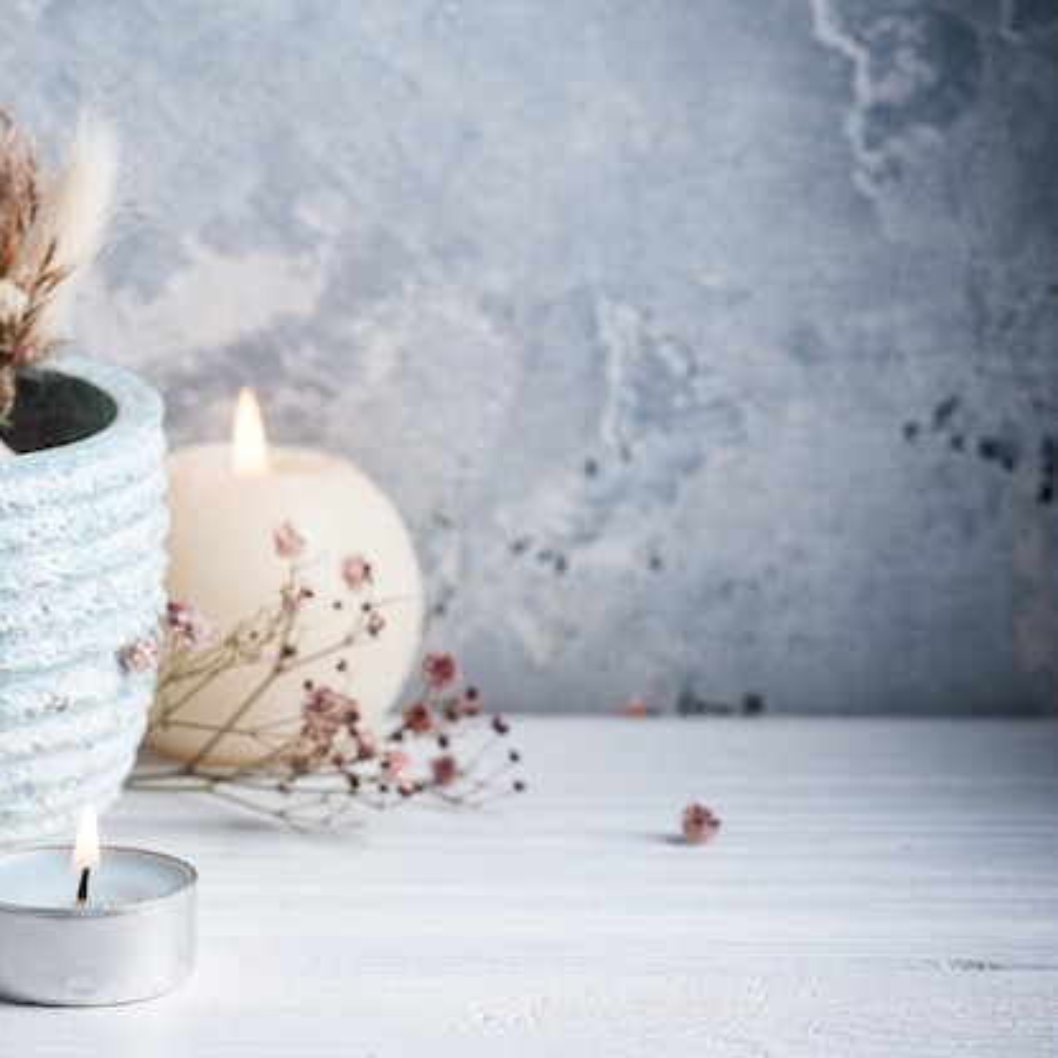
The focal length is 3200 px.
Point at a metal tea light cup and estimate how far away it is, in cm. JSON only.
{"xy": [67, 934], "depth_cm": 51.1}
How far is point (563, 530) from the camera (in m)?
0.676
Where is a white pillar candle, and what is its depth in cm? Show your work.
Position in the image: (255, 578)
Opposite edges: (247, 390), (275, 743)
Span in pixels = √((275 − 247)² + (743 − 390)²) = 354 px
Actual span ≈ 6.9 cm
Depth = focal length × actual span / span in pixels = 3200 × 6.9 / 354 = 62.4 cm
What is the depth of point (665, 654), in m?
0.681
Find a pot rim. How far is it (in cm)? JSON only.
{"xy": [69, 364], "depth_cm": 59.5}
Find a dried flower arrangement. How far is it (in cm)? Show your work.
Position in the image: (326, 718)
Opposite edges: (123, 657), (525, 784)
Span in pixels = √((525 − 123)² + (784 − 657)²) = 422 px
Actual span ≈ 8.1 cm
Depth = focal length × actual span / span in pixels = 3200 × 8.1 / 422 = 61.4 cm
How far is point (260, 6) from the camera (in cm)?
65.0
